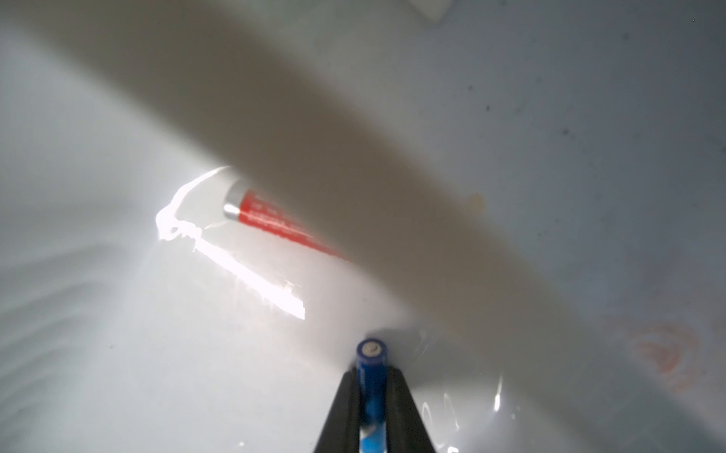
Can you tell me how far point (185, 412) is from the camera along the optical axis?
97 mm

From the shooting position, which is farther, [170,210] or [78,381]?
[78,381]

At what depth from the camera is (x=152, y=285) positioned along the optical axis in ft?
0.267

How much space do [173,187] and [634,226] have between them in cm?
13.5

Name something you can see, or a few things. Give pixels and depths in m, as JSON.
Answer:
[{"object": "red battery", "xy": [274, 223], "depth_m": 0.076}, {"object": "blue battery", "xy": [371, 360], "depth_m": 0.082}]

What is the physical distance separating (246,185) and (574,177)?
0.093 m

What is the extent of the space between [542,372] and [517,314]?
0.085 feet

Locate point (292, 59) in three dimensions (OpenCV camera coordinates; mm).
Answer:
(-18, -40, 67)

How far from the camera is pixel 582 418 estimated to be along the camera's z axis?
0.096m

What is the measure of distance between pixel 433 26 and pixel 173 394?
13.9 cm

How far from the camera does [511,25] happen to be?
0.207 ft

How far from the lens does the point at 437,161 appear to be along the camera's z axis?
0.072m

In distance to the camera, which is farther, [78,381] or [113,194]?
[78,381]

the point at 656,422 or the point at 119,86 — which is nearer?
the point at 119,86

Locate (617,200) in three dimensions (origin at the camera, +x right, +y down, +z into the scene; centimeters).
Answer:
(7.4, -0.7, 7.4)

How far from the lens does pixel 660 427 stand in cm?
9.7

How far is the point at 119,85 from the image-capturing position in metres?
0.067

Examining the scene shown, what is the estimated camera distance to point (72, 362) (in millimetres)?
93
